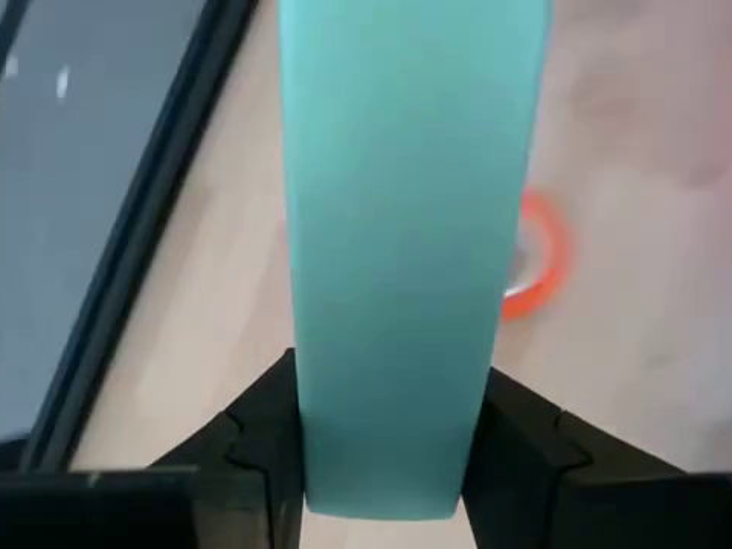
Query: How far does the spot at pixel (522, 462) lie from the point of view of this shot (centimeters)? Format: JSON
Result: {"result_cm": 7.0}
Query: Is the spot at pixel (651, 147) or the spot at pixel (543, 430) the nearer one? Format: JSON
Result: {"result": "spot at pixel (543, 430)"}
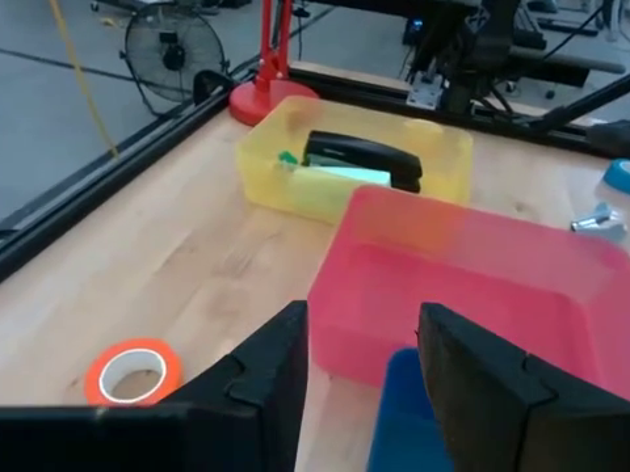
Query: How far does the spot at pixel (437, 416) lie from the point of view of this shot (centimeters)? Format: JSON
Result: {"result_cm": 9.2}
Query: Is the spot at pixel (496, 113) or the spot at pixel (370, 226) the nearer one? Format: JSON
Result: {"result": "spot at pixel (370, 226)"}
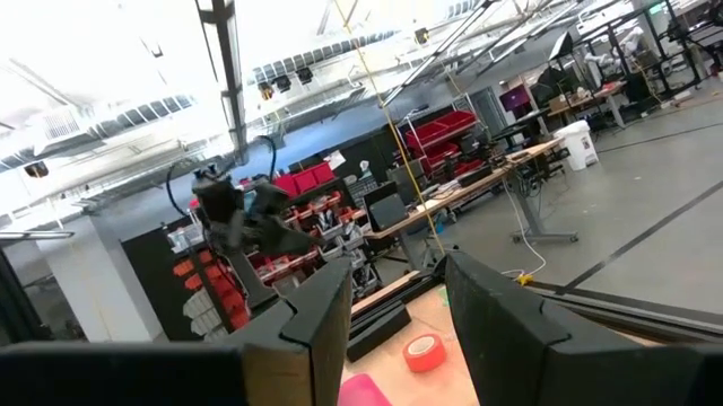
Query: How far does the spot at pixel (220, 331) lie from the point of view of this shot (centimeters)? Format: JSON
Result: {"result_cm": 268.5}
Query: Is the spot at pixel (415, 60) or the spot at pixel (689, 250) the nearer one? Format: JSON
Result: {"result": "spot at pixel (689, 250)"}
